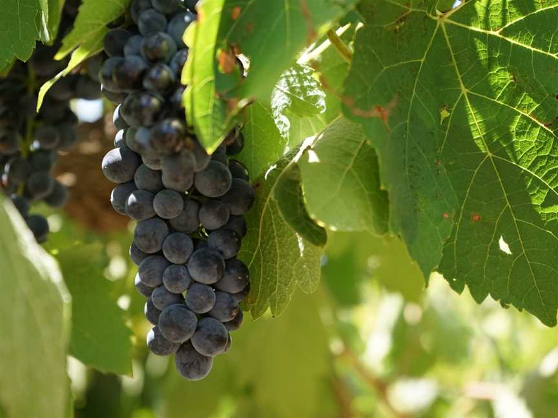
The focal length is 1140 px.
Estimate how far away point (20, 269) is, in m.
0.35
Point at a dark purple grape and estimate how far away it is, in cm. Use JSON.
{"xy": [192, 362], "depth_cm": 43.0}
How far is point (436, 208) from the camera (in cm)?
43.5
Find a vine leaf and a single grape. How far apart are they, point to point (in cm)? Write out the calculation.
Vine leaf: at (275, 251), depth ≈ 45.7 cm
Single grape: at (178, 171), depth ≈ 41.6 cm
Difference in the image plane ≈ 4.7 cm
Depth difference = 45.7 - 41.6 = 4.1 cm
Straight-line distance = √(difference in the image plane² + depth difference²) = √(4.7² + 4.1²) = 6.2 cm
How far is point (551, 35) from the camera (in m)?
0.47
